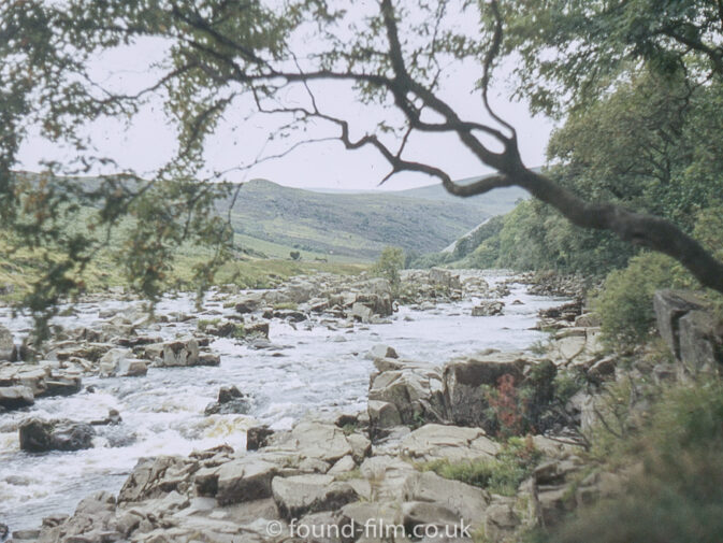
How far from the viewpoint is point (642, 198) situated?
25583 millimetres

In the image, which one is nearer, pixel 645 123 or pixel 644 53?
pixel 644 53

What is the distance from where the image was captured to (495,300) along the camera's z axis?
49306mm

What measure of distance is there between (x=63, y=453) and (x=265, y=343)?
1597 centimetres

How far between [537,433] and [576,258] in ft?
69.9

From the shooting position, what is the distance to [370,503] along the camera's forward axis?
26.2ft

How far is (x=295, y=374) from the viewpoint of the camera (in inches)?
894

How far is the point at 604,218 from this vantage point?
19.7 feet

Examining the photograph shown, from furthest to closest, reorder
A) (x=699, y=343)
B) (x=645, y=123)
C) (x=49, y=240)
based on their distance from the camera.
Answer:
1. (x=645, y=123)
2. (x=699, y=343)
3. (x=49, y=240)

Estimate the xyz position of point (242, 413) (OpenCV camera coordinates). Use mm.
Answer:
(-4236, 5041, 17313)

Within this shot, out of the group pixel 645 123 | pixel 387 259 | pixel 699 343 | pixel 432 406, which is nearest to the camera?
pixel 699 343

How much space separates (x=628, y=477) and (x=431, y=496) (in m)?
3.69

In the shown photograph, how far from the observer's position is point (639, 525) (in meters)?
3.86

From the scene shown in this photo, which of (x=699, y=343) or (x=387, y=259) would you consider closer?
(x=699, y=343)

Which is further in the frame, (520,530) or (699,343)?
(699,343)

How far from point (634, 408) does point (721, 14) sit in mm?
7433

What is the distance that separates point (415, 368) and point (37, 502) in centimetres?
1149

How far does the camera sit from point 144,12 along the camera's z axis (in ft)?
23.6

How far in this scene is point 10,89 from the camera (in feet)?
21.8

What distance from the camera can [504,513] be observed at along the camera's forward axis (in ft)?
22.6

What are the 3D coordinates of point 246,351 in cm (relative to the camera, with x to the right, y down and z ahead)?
(-673, 466, 2852)

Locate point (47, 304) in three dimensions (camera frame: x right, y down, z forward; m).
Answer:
(-3.87, 0.41, 6.04)

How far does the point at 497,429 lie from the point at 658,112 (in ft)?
58.9
